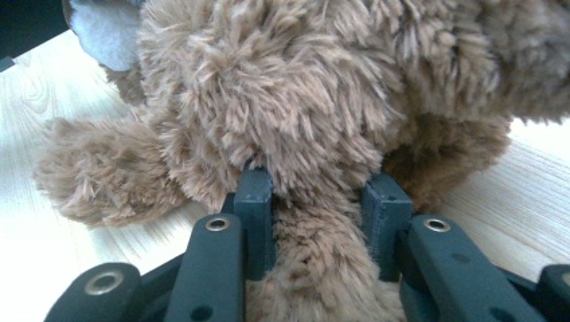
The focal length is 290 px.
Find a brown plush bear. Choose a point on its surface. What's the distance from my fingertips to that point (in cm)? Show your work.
Where the fingertips would meet: pixel (307, 177), depth ≈ 11.2 cm
Brown plush bear: pixel (282, 87), depth ≈ 7.7 cm
Ahead = object depth − fingertip depth = 7.7 − 11.2 = -3.5 cm
Right of the fingertips ≈ -0.9 cm
Down from the fingertips ≈ -2.6 cm
Straight-line distance = √(ahead² + right² + down²) = √((-3.5)² + (-0.9)² + (-2.6)²) = 4.5 cm
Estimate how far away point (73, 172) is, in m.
0.121
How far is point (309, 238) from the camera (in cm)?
8.0
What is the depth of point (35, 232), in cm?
17.7
